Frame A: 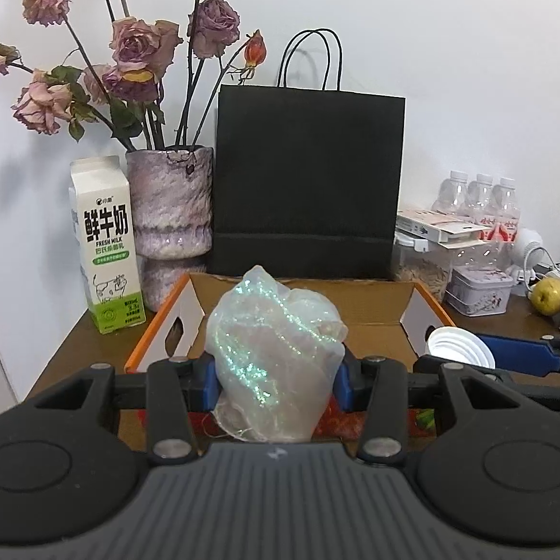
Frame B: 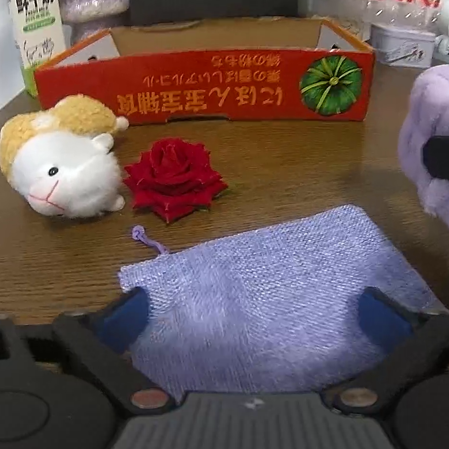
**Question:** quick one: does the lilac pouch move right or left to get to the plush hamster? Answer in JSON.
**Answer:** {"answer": "left"}

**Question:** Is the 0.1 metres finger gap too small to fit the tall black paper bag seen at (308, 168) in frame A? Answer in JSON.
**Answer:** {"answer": true}

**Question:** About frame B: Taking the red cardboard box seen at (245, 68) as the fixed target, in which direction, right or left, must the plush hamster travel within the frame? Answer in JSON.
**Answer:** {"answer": "right"}

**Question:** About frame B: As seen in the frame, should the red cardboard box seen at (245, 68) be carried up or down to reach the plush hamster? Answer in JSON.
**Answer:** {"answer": "down"}

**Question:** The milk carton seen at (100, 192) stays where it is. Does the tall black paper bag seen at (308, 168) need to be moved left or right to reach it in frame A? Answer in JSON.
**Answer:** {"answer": "left"}

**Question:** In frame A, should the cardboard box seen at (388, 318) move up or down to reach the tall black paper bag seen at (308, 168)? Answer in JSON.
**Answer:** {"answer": "up"}

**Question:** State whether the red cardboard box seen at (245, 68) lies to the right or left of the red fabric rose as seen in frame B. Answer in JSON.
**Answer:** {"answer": "right"}

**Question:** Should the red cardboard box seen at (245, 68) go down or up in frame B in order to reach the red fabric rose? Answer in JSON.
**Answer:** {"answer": "down"}

